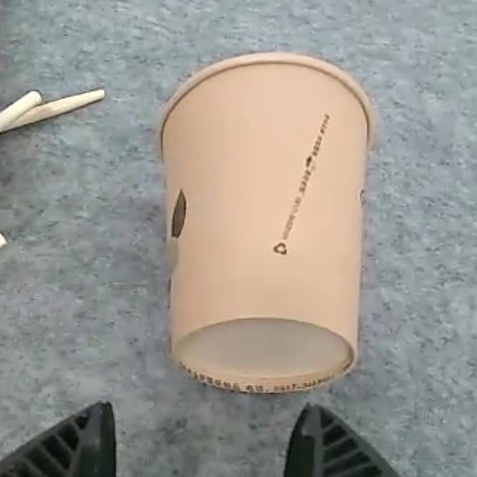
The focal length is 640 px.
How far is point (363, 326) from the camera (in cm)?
22.1
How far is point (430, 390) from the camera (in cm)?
21.1
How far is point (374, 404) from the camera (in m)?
0.21
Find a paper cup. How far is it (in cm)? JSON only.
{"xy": [266, 133], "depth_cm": 17.7}
